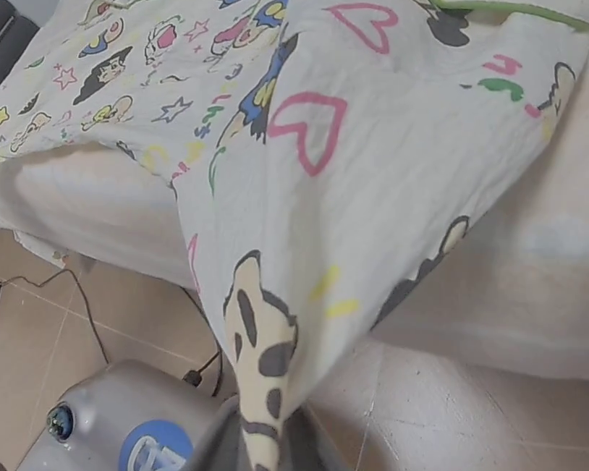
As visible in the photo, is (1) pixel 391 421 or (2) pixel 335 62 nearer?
(2) pixel 335 62

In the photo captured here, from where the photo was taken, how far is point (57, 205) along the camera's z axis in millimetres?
308

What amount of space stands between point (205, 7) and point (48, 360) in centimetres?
96.3

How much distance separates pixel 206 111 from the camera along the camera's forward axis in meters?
0.17

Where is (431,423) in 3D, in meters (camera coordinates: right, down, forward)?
(0.184, 0.249, 0.464)

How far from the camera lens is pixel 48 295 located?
3.083 ft

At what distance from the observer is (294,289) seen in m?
0.07

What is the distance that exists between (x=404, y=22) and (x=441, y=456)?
51.3 cm

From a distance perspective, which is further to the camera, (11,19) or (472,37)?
(11,19)

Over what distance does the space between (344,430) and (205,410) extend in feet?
0.76

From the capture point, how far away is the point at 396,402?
1.619 feet

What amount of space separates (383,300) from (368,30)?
0.07m

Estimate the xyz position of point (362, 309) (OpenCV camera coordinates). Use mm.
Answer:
(14, 15, 76)

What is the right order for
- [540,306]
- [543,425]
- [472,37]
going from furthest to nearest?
[543,425], [540,306], [472,37]

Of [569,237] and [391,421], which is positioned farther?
[391,421]

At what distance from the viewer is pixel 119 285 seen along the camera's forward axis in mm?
823

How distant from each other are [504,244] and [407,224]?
0.239 ft

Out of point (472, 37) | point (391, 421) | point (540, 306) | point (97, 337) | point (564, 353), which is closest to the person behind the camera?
point (472, 37)

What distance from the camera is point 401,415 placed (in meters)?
0.48

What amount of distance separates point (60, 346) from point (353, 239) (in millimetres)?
1005

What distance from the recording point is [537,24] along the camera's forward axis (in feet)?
0.33

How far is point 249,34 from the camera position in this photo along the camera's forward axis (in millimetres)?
187

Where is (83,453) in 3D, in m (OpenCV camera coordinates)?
(-0.231, 0.254, 0.354)
